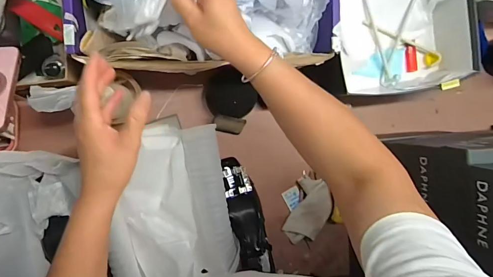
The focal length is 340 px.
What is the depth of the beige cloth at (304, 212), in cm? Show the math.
Opposite edges: (318, 178), (298, 243)
Physical size ≈ 13.3 cm
Size in the image = √((318 - 298)² + (243 - 178)²) = 68 px
Depth = focal length · physical size / size in the image = 340 · 13.3 / 68 = 66.5 cm
